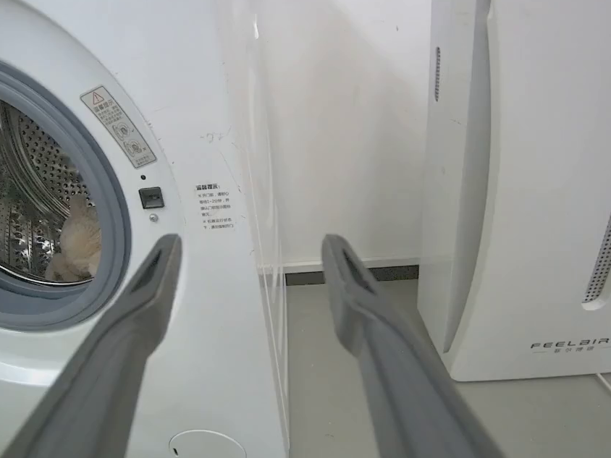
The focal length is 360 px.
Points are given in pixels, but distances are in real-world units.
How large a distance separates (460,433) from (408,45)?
0.840 metres

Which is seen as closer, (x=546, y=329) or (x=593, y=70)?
(x=593, y=70)

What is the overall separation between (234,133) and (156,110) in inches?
2.77

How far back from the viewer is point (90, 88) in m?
0.292

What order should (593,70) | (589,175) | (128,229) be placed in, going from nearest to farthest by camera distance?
(128,229) < (593,70) < (589,175)

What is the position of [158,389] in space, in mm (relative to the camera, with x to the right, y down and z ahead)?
(-190, 211, 440)

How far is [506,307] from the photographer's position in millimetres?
604

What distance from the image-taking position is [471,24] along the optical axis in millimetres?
464

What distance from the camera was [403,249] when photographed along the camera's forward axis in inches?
38.21

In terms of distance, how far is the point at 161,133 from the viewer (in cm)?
29.6

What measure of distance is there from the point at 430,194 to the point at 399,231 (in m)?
0.273

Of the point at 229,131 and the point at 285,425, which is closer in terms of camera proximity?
the point at 229,131

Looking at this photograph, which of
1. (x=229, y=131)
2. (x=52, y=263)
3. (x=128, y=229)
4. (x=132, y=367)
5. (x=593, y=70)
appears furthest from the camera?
(x=52, y=263)

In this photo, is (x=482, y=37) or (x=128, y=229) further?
(x=482, y=37)

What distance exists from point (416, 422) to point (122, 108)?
33.3cm

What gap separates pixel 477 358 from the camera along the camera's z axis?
0.671m

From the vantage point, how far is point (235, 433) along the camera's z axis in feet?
1.590

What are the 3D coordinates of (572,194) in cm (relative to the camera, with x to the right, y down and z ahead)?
(34.4, -4.4, 51.5)

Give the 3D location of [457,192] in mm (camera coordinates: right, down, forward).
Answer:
(224, -54, 572)

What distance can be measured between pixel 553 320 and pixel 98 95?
2.338ft

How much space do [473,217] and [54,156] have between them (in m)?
0.711

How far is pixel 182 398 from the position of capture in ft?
1.473

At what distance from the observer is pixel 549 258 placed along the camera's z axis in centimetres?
56.0
